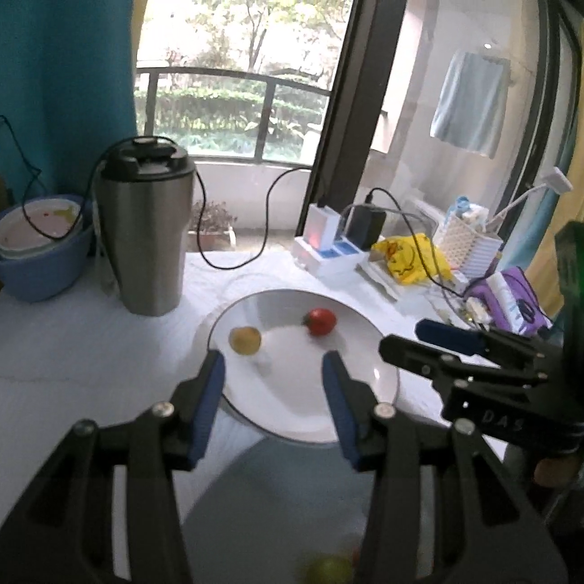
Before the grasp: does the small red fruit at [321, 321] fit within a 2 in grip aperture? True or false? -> True
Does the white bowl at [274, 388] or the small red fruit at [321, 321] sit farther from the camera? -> The small red fruit
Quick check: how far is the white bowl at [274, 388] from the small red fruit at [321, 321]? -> 3.4 in
